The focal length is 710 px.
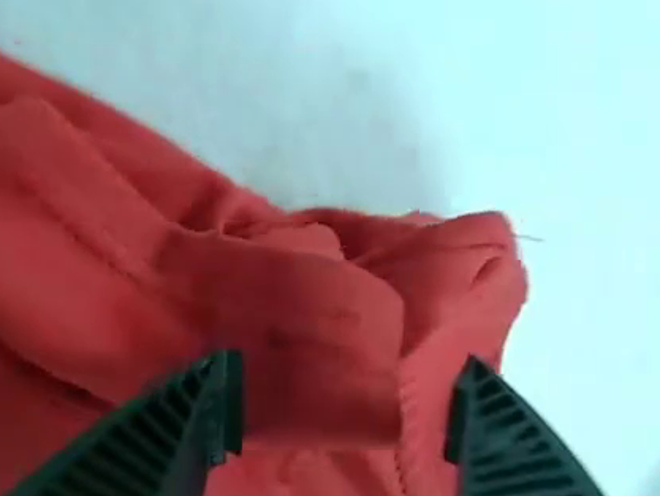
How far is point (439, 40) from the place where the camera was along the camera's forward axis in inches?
7.10

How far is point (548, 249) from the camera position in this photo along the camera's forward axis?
0.190 metres

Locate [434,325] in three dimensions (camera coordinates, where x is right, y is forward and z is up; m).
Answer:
(0.020, 0.139, -0.015)

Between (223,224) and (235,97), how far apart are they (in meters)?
0.037

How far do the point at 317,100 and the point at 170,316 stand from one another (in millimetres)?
67

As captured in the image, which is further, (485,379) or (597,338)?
(597,338)

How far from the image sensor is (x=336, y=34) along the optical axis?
17.8 centimetres

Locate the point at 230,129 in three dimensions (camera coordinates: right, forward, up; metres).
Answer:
(-0.025, 0.178, 0.030)

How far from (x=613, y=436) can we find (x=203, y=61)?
14.7 cm

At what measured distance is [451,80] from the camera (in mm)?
182

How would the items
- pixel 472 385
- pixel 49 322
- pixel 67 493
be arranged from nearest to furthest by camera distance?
pixel 67 493, pixel 472 385, pixel 49 322

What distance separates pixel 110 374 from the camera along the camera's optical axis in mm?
144

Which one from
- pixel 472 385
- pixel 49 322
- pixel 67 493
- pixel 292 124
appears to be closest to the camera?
pixel 67 493

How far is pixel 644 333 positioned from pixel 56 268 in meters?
0.150

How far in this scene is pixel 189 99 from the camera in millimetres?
176

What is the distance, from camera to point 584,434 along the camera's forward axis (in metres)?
0.198

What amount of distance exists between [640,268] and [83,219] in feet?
0.463

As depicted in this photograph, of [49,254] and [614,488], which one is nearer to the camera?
[49,254]

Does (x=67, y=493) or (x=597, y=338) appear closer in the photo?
(x=67, y=493)

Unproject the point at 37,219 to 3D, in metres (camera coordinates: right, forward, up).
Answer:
(-0.061, 0.146, 0.006)

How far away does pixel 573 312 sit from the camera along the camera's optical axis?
0.193 m

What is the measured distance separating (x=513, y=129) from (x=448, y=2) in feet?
0.115

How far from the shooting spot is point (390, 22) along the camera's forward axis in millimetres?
179
